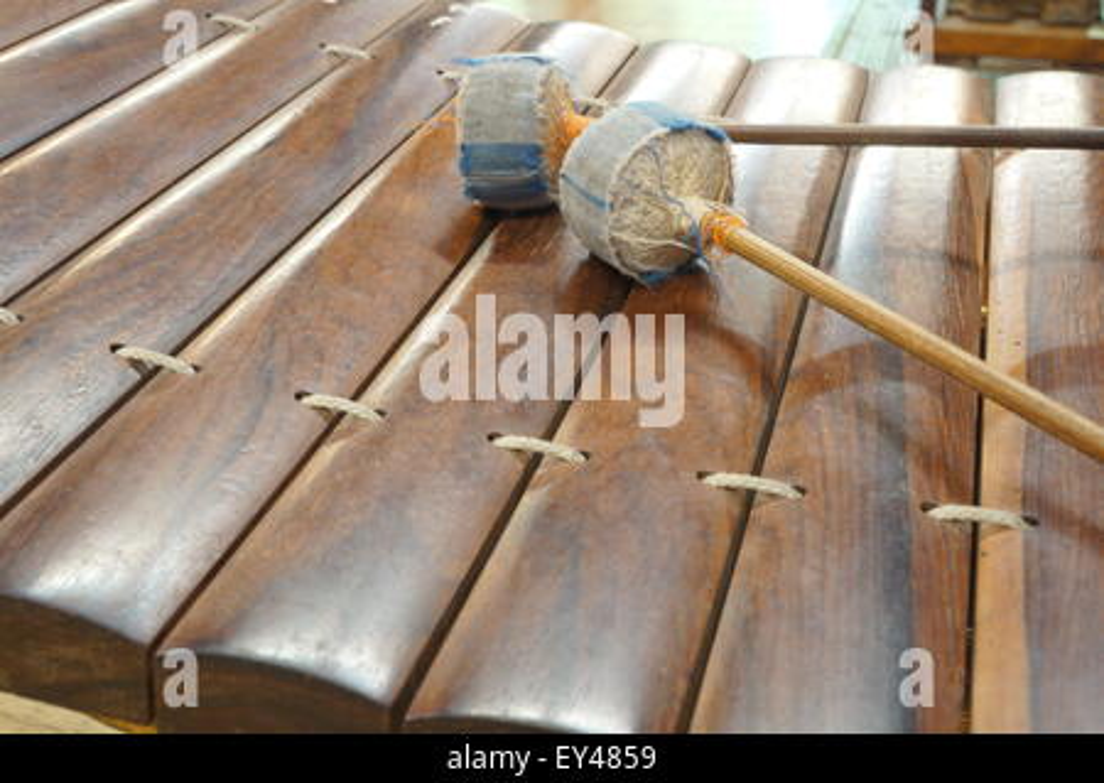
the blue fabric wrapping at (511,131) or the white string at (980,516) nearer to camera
the white string
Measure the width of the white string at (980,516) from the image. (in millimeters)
4 millimeters
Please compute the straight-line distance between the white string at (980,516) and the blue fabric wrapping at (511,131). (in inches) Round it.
7 inches
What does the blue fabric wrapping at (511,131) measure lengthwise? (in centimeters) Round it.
4 centimeters
